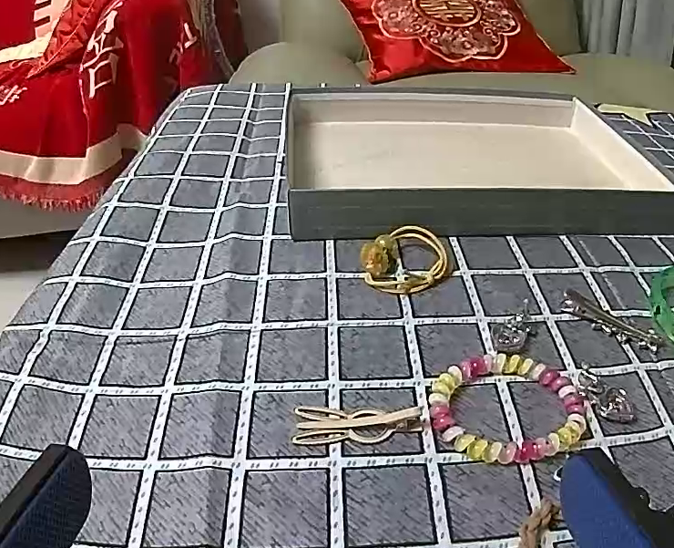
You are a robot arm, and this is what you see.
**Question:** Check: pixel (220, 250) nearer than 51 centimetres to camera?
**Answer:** yep

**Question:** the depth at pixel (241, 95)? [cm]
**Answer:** 58.6

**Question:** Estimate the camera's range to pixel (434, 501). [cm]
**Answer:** 20.2

